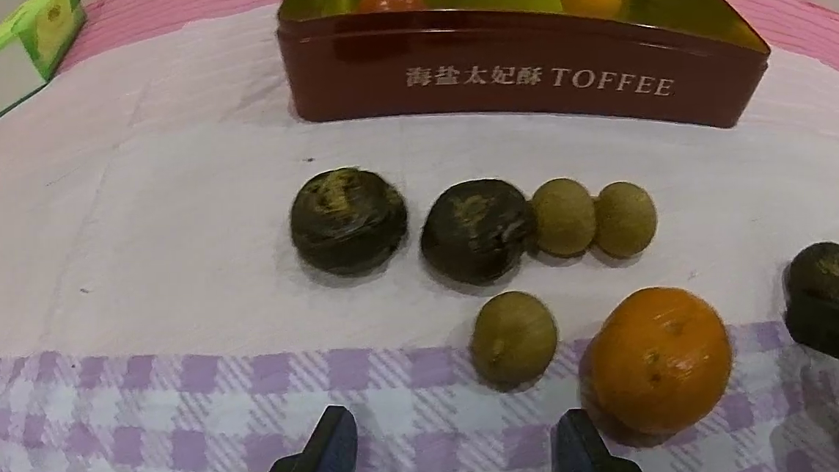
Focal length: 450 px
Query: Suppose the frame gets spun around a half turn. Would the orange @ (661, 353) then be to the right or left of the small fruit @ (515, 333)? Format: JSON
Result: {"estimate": "left"}
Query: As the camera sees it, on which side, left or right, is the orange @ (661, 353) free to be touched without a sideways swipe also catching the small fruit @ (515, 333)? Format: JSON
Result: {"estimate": "right"}
